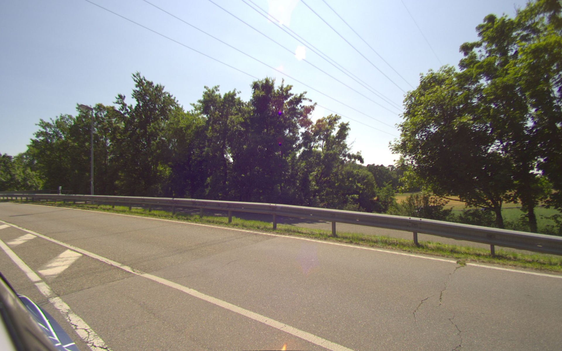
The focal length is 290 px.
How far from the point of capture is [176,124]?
19392 mm

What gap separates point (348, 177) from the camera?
15924 millimetres

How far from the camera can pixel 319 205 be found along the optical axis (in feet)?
47.3

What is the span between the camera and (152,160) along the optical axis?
23387 mm

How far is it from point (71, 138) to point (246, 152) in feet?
81.6

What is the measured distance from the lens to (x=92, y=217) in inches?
543

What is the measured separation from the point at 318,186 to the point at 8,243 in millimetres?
13742

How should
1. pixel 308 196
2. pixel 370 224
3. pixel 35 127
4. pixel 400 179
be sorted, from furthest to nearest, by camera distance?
pixel 35 127 > pixel 308 196 > pixel 400 179 > pixel 370 224

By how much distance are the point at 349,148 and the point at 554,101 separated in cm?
820

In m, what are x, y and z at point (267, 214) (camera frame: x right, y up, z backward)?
(-0.29, -1.18, -8.86)

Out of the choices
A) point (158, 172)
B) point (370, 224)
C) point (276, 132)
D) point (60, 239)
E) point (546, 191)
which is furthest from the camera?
point (158, 172)

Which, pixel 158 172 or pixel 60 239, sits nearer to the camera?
pixel 60 239

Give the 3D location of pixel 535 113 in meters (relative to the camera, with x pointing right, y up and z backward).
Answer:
(9.82, 2.25, -11.09)

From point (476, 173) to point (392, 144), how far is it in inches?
125

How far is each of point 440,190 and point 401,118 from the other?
368 centimetres

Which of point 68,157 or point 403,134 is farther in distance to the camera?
point 68,157

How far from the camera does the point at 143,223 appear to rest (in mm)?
11233

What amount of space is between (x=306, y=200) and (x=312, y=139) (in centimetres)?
304

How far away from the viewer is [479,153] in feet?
35.6

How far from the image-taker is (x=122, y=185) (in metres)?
27.0

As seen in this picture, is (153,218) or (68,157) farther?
(68,157)

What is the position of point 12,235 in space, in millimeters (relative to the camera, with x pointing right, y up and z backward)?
(-8051, -1818, -8886)

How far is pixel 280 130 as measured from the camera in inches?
619
